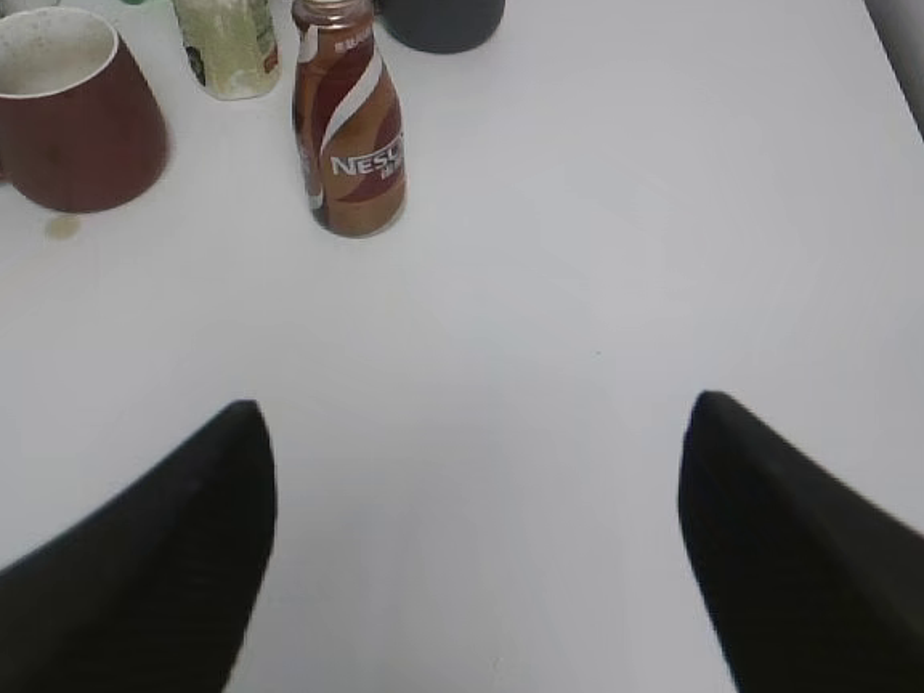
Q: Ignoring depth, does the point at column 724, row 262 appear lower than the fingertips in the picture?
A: No.
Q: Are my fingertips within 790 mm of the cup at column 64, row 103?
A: yes
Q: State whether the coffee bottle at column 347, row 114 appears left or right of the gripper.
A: Looks like left.
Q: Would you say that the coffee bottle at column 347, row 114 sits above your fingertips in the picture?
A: Yes.
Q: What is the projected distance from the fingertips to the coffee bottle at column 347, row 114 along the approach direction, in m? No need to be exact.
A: Approx. 0.28 m.
